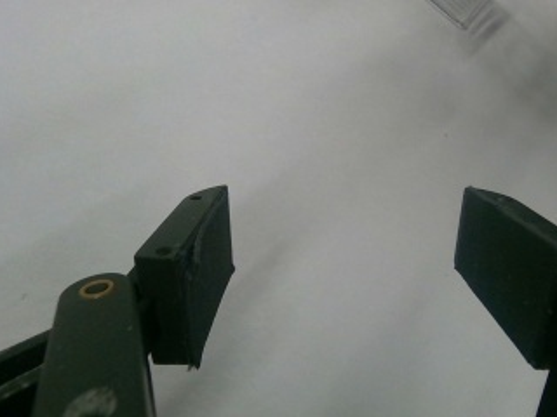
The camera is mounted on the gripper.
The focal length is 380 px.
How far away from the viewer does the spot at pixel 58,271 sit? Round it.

14 centimeters

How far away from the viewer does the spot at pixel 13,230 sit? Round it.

14 centimeters

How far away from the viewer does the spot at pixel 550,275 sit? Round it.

7 centimeters

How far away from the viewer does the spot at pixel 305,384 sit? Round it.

14 centimeters

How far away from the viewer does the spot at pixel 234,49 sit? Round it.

21 centimeters

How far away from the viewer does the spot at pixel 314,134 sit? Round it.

20 centimeters

